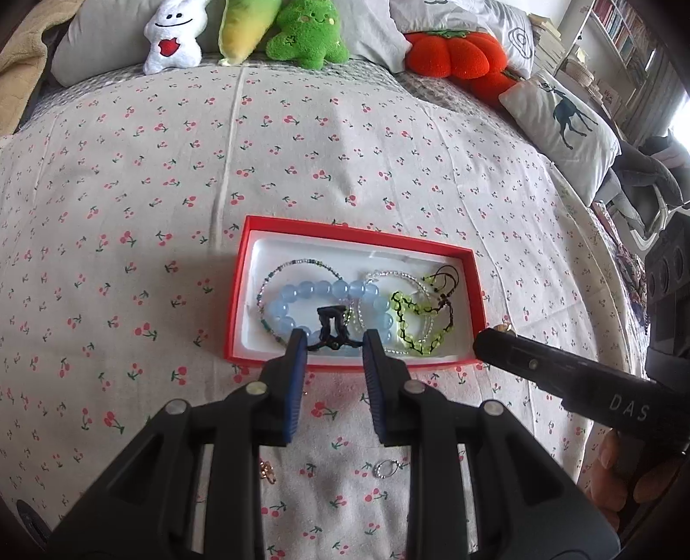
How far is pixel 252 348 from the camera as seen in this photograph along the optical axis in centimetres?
14.7

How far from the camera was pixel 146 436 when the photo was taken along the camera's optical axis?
4.9 cm

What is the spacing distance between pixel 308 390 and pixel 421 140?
1.116ft

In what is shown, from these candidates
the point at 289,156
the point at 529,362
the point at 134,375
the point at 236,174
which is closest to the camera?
the point at 529,362

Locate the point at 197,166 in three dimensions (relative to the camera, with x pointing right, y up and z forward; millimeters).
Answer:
(-151, 116, 227)

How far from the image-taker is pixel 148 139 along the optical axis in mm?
207

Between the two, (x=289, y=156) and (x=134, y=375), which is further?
(x=289, y=156)

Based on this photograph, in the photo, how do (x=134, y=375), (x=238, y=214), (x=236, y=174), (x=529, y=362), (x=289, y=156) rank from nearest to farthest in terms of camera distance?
(x=529, y=362) → (x=134, y=375) → (x=238, y=214) → (x=236, y=174) → (x=289, y=156)

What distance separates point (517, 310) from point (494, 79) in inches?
27.11

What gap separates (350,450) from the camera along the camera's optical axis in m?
0.165

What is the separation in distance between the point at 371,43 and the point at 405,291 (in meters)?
0.611

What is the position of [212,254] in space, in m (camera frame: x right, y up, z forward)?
(-0.107, 0.021, 0.196)

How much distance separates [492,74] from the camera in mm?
499

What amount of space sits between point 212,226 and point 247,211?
3.3cm

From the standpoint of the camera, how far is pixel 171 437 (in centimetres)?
5.1

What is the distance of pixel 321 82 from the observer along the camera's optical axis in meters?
0.302

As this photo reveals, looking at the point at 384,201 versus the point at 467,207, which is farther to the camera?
the point at 467,207

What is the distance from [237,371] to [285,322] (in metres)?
0.058

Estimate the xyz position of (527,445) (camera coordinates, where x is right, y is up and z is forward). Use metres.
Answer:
(0.051, -0.046, 0.050)

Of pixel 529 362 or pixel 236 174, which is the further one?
pixel 236 174

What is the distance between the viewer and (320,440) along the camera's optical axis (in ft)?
0.536

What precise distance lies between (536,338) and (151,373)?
387 millimetres

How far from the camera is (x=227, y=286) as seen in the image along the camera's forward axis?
0.192 m
